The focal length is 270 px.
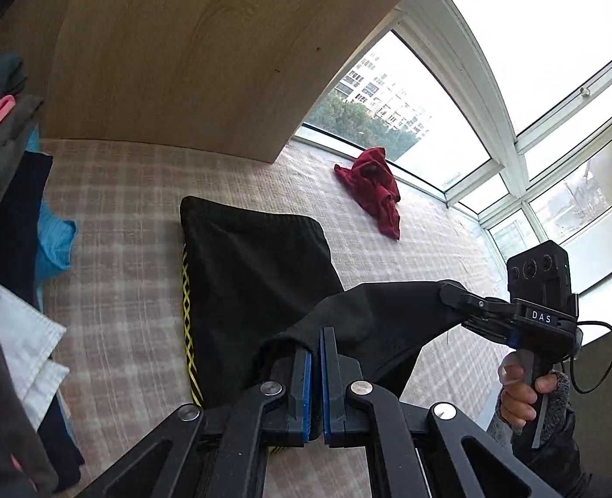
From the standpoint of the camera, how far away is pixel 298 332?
11.8 centimetres

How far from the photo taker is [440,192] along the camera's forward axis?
43.89 inches

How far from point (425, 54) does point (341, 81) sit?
0.188m

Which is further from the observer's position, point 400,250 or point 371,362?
point 400,250

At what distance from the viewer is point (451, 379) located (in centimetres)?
47.6

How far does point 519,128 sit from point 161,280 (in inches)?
52.22

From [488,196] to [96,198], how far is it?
1894 millimetres

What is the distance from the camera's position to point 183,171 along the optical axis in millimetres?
345

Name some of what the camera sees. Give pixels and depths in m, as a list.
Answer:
- crumpled red garment (374,186): 0.592 m
- wooden board (200,56): 0.247 m

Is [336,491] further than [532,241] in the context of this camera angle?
No

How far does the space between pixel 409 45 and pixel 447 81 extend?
134mm

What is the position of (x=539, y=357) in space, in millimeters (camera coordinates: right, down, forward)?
(194, 87, 145)

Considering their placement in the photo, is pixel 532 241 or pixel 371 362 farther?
pixel 532 241

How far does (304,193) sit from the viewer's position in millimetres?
485

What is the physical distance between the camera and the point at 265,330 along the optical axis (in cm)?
28.1

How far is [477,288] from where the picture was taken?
2.827 ft

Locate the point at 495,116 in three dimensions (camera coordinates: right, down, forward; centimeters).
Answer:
(56.4, -41.6, 58.6)

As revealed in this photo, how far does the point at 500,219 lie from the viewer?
1427 mm
